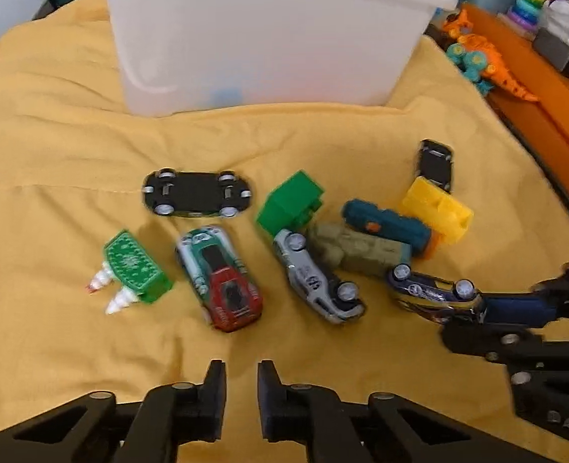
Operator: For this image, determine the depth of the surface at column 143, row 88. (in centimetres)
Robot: 24.3 centimetres.
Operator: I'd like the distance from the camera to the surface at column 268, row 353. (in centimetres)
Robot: 17.7 centimetres.
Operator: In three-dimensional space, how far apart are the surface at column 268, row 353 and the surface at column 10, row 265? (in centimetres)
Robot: 15.6 centimetres.
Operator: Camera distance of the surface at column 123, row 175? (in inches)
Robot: 8.8 inches.
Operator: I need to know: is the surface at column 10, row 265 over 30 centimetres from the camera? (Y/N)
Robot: N.
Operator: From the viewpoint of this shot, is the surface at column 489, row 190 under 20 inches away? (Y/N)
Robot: Y.
